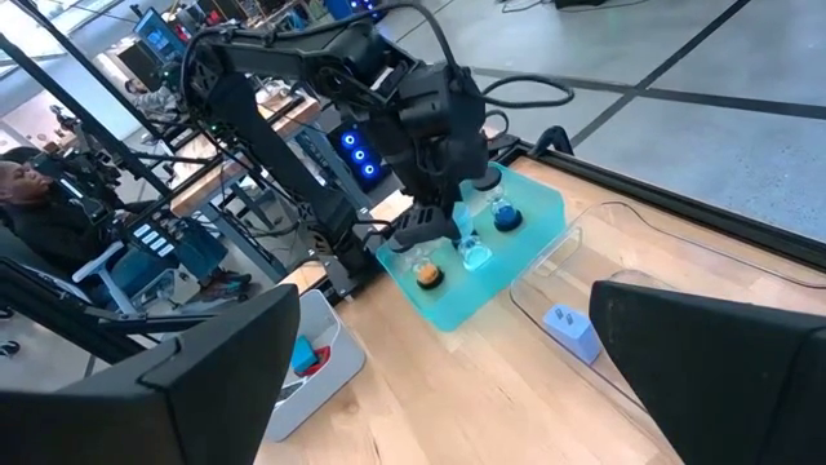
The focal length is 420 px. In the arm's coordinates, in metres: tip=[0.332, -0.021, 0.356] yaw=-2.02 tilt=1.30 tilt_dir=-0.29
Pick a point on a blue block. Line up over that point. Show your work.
Blue block: pixel (569, 327)
Going straight down, the gripper lands: below the picture
Offset right in the picture ≈ 0.003 m
Offset up in the picture ≈ 0.204 m
Picture right, in the arm's axes = (cos(yaw), sin(yaw)) = (cos(-2.02), sin(-2.02)) = (-0.434, -0.901)
Picture up, in the arm's axes = (-sin(yaw), cos(yaw)) = (0.901, -0.434)
Move = offset right · picture right + offset up · picture up = 0.003 · (-0.434, -0.901) + 0.204 · (0.901, -0.434) = (0.183, -0.091) m
Goal = tip + move = (0.332, -0.021) + (0.183, -0.091) = (0.515, -0.112) m
Length of the move = √(0.183² + (-0.091)²) = 0.204 m
Lined up to begin with (within 0.02 m)? 0.204 ≥ 0.02, so no
